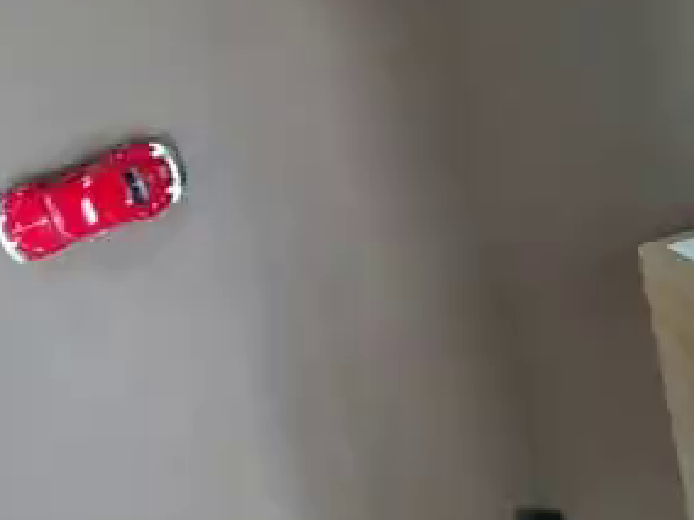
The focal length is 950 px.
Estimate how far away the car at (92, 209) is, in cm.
57.8
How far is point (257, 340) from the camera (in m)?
0.625
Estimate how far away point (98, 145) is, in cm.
59.7
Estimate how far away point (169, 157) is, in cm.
59.1
